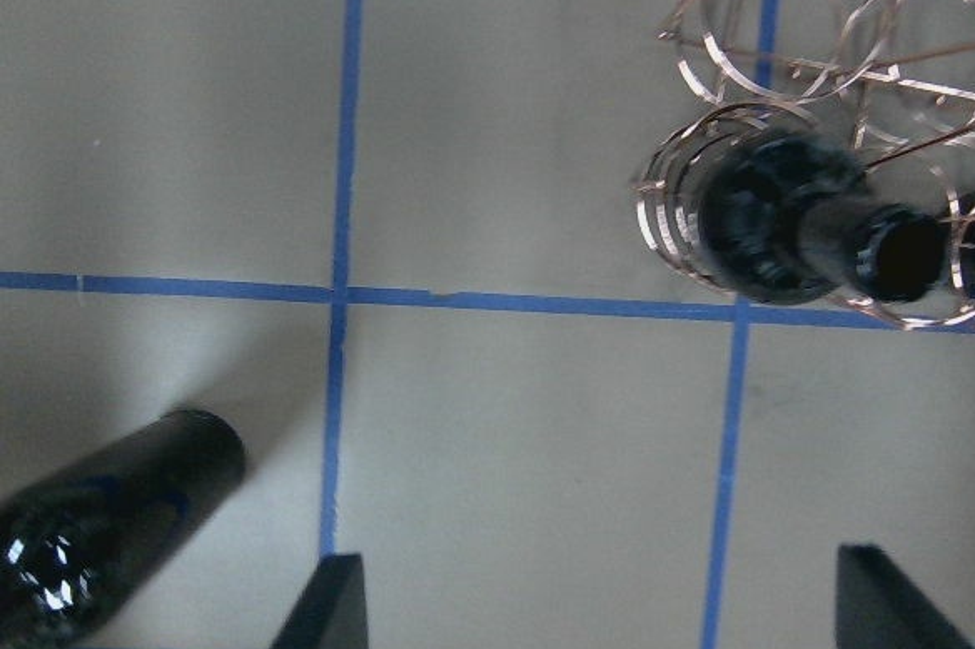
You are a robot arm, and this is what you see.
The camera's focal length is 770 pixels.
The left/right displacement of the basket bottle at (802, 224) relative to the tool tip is 7.6 centimetres right.
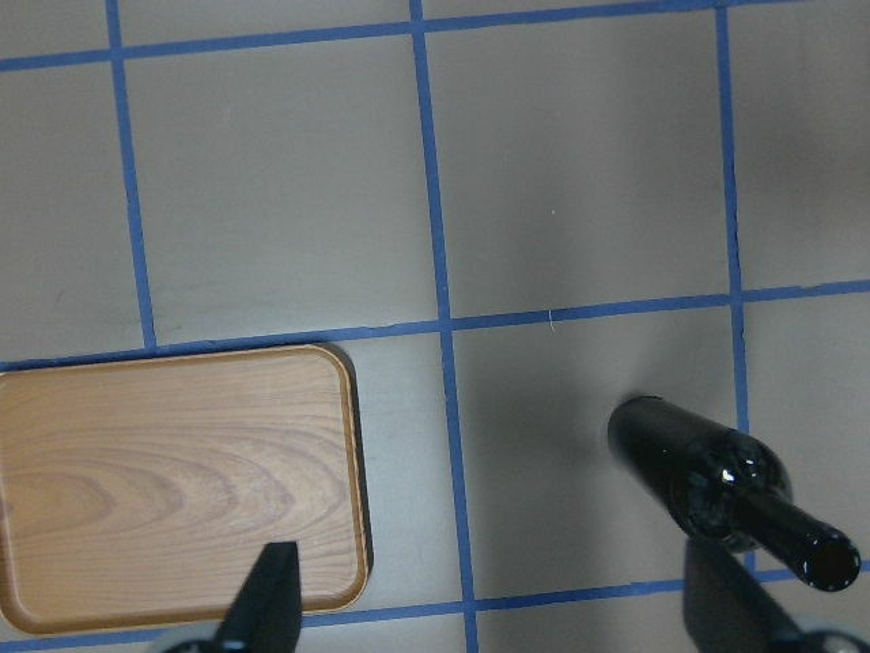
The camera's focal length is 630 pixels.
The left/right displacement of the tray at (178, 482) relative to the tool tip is 22.8 centimetres left.
